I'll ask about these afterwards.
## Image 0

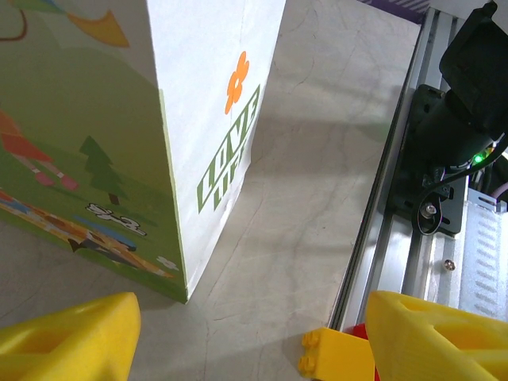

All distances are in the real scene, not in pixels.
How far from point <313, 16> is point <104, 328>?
About 48.9 cm.
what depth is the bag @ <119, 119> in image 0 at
Maybe 8.2 cm.
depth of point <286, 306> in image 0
About 24.4 cm.
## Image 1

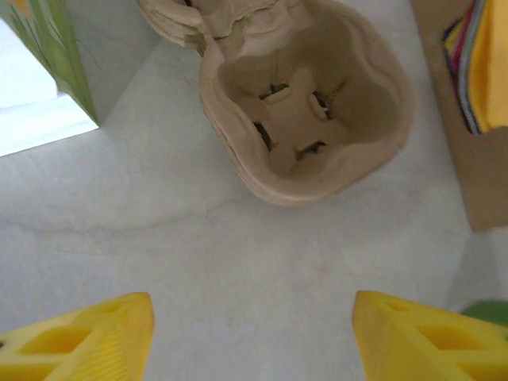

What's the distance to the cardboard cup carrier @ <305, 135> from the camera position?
The depth is 20.1 cm.
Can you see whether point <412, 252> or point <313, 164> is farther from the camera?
It's point <412, 252>.
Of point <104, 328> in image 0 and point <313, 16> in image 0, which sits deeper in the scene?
Point <313, 16> in image 0, by depth.
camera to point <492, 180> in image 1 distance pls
About 20.2 cm.
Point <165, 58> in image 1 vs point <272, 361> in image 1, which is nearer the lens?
Point <272, 361> in image 1.
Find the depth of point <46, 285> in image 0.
Estimated at 22.7 cm.
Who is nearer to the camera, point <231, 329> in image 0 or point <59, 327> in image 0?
It's point <59, 327> in image 0.
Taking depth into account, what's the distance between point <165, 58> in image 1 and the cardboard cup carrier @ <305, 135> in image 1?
Somewhere around 11.8 cm.
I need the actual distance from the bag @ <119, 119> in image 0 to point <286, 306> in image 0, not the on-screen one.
Somewhere around 20.6 cm.
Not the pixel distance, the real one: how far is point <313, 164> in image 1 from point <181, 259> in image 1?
They're about 10.3 cm apart.
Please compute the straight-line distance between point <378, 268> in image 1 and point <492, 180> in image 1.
About 9.3 cm, straight-line.
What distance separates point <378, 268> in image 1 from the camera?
It's about 21.4 cm away.
